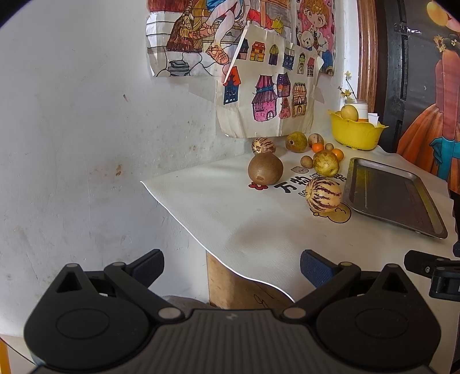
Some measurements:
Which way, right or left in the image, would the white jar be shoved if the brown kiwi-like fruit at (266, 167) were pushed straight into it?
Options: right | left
right
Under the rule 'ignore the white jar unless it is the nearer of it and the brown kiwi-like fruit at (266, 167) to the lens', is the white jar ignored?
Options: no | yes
yes
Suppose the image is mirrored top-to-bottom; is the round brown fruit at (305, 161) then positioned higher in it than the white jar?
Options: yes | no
yes
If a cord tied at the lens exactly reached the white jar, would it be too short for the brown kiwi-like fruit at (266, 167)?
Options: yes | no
no
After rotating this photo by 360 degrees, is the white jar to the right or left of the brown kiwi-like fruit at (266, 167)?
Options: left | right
right
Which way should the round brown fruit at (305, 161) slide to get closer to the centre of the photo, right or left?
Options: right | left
left
